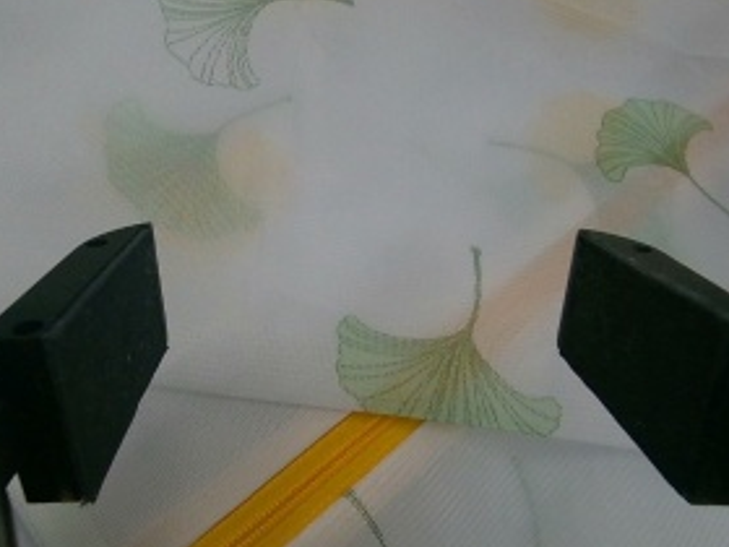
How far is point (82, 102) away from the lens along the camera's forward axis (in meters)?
0.16

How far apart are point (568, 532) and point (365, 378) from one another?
0.06 meters

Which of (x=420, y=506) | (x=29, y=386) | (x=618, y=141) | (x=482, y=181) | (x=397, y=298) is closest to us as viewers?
(x=29, y=386)

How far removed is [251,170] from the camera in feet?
0.53

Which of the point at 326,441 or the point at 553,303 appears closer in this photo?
the point at 326,441

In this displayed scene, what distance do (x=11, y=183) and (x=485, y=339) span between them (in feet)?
0.44

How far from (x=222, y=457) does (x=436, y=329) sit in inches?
2.46

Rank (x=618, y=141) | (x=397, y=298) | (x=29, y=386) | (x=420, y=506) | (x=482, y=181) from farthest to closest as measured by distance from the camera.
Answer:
(x=618, y=141) → (x=482, y=181) → (x=397, y=298) → (x=420, y=506) → (x=29, y=386)

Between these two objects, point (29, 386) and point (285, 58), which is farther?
point (285, 58)

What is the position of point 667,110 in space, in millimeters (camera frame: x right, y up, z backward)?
(111, 60, -215)

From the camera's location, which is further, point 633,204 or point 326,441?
point 633,204

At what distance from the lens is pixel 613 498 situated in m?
0.14

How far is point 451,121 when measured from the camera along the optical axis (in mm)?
190

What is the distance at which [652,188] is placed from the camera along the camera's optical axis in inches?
7.60

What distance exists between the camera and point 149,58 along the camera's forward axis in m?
0.18

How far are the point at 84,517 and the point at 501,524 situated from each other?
9.0 cm

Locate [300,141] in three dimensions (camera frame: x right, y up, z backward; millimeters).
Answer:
(-20, 40, -172)

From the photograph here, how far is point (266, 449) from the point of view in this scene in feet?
0.41

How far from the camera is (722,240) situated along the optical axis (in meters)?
0.19

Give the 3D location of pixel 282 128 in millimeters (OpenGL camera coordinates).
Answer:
(-26, 44, -173)

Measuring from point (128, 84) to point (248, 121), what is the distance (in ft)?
0.13

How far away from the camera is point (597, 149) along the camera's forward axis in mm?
197

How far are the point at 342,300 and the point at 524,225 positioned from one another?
0.209 feet
